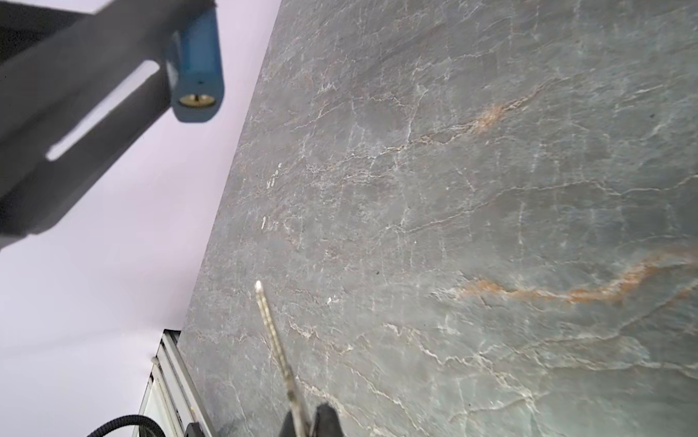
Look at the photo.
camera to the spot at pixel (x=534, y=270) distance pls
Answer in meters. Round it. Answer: About 0.19m
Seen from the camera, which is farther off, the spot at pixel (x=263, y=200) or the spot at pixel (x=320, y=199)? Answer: The spot at pixel (x=263, y=200)
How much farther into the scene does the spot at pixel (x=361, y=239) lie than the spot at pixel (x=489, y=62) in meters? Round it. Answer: About 0.04m
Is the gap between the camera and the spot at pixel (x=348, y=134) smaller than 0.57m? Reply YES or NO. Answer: YES
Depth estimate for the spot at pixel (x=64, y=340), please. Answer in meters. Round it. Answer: About 0.48m
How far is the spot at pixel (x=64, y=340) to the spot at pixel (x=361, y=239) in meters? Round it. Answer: About 0.51m
